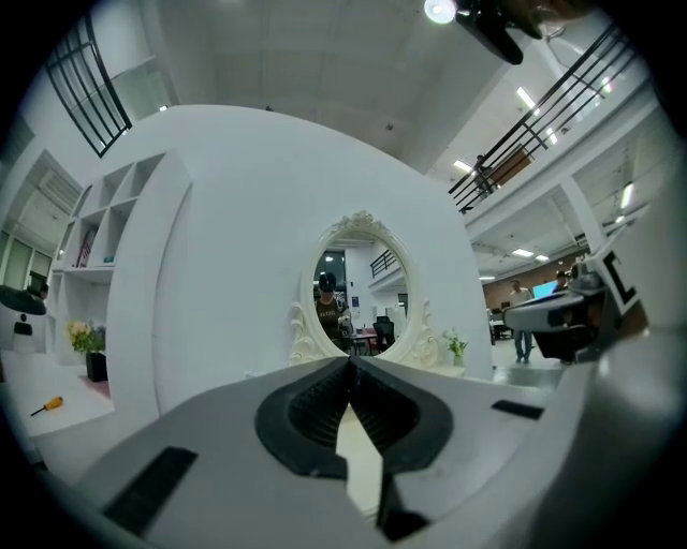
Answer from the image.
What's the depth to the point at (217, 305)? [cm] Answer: around 54 cm
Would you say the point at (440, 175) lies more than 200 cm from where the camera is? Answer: yep
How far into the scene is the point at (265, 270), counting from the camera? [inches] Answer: around 25 in
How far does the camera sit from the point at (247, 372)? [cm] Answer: around 50 cm
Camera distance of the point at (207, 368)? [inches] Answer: around 18 in
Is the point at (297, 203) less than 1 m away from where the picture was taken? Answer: yep
